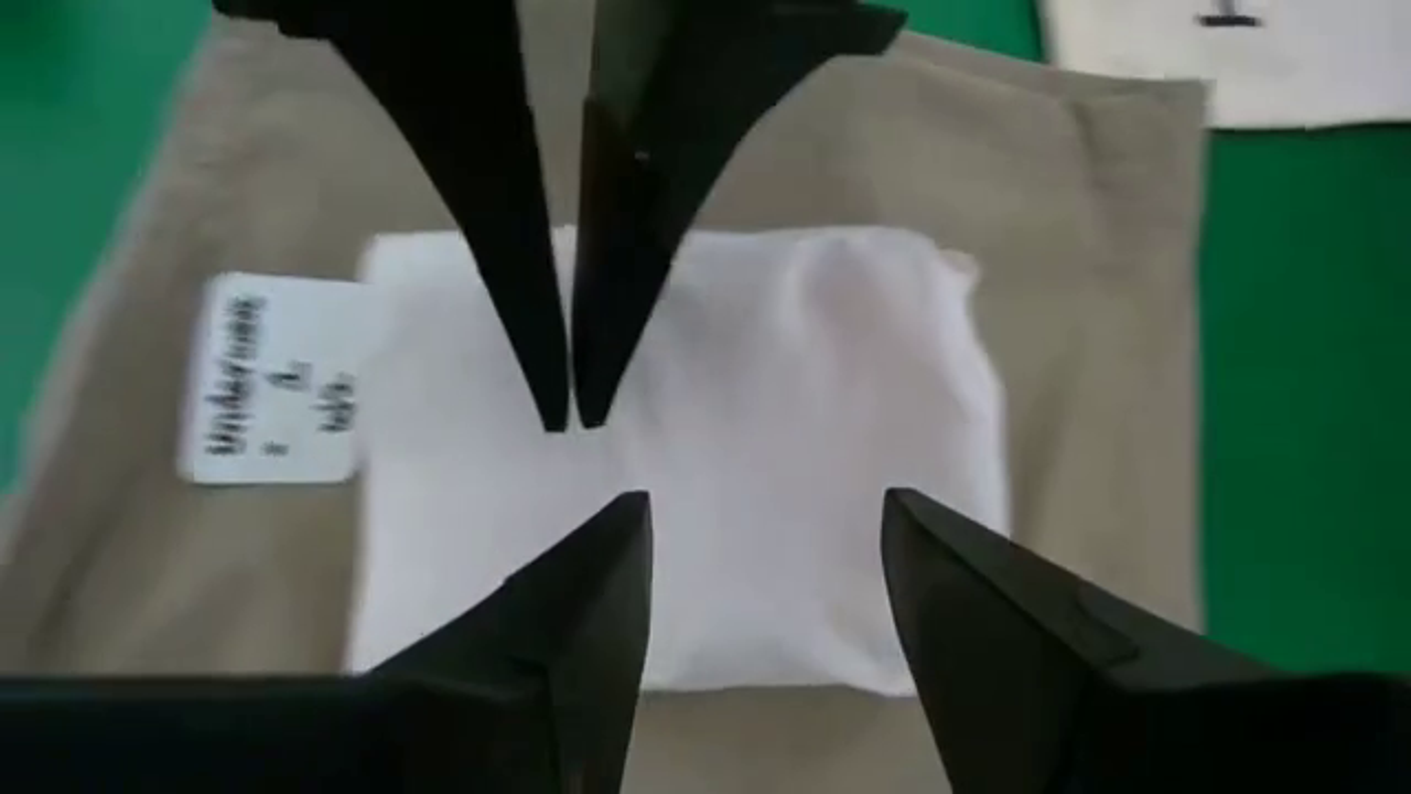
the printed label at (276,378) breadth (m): 0.037
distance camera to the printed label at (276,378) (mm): 162
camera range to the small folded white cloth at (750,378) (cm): 15.7
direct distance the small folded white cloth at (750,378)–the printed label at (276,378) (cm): 10.8
